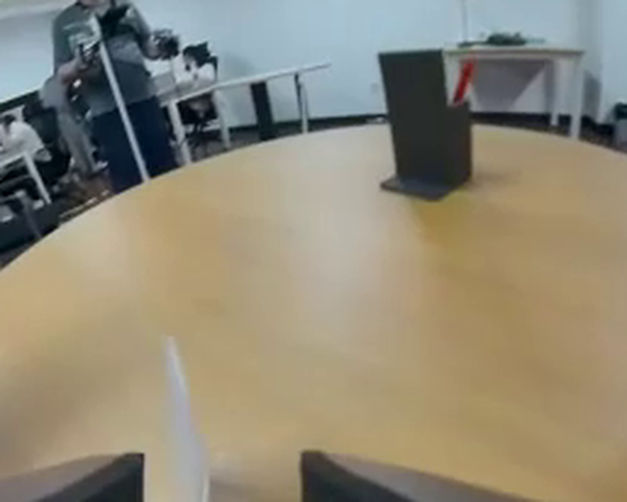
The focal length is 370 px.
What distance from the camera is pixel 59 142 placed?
3.263 metres

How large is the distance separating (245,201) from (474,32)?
3626 millimetres

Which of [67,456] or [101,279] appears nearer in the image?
[67,456]

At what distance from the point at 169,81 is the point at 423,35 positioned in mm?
2473

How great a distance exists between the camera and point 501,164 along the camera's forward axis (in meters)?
0.507

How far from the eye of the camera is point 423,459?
17.4 cm

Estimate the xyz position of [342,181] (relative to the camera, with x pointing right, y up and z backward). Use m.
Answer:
(0.042, 0.097, -0.520)

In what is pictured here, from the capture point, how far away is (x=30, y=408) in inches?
8.39

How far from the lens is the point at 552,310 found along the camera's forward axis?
0.839ft

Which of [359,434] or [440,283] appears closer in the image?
[359,434]

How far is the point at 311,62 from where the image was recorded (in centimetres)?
376.3

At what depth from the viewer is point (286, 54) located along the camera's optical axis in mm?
3788

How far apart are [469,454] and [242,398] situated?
0.134 metres

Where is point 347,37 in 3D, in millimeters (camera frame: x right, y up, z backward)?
(409, 2136, -3521)

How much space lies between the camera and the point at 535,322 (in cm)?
24.9

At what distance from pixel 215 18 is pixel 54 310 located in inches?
175.78

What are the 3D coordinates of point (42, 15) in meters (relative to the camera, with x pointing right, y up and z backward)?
(-3.713, 3.569, -3.947)

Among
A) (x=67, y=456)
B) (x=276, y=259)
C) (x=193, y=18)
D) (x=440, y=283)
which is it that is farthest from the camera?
(x=193, y=18)

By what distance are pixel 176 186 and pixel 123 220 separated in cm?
13.5

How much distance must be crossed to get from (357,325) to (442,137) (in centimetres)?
25.4

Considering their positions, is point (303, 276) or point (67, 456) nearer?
point (67, 456)

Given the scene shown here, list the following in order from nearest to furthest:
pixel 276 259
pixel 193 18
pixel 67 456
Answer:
pixel 67 456 → pixel 276 259 → pixel 193 18

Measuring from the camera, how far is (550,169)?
0.478 meters
